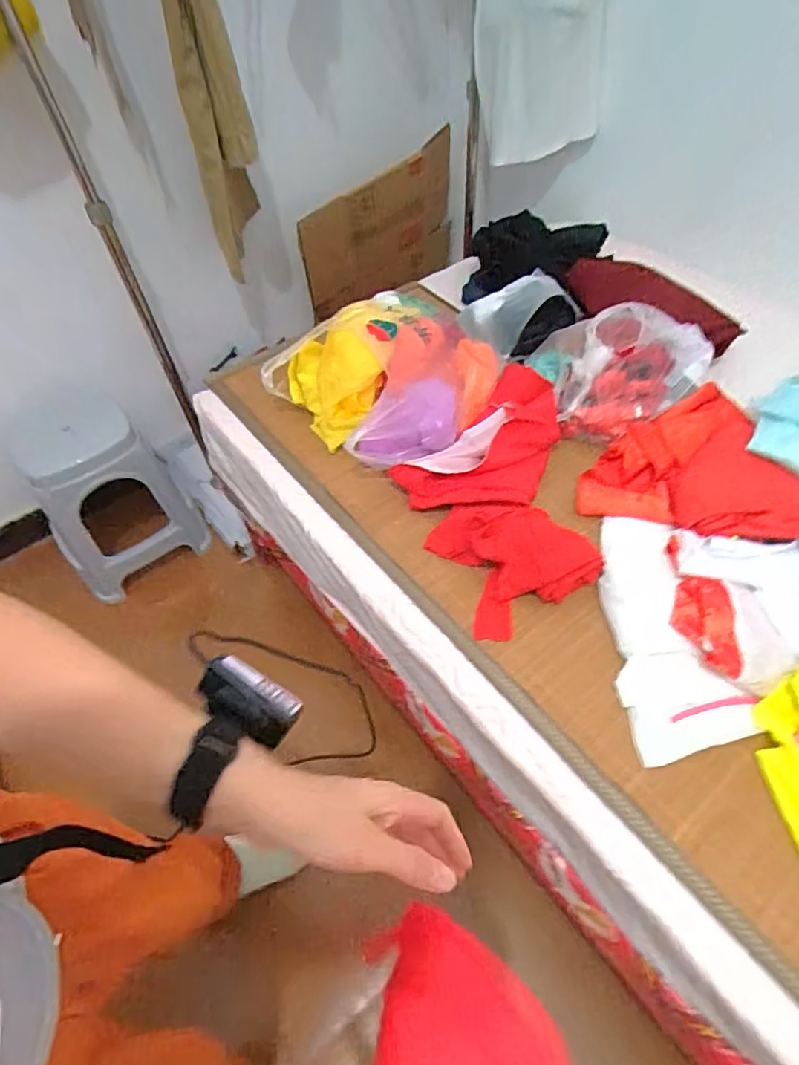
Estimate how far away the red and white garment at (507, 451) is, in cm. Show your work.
Opposite edges: (412, 509), (551, 386)
Actual span ≈ 31.8 cm
Apparent span = √((551 - 412)² + (509 - 386)²) = 186 px
Focal length ≈ 570 px
Distance = focal length × actual span / apparent span = 570 × 31.8 / 186 = 97.5 cm
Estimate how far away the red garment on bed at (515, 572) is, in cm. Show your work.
Opposite edges: (472, 633), (597, 548)
Actual span ≈ 23.2 cm
Apparent span = √((597 - 472)² + (633 - 548)²) = 151 px
Distance = focal length × actual span / apparent span = 570 × 23.2 / 151 = 87.6 cm
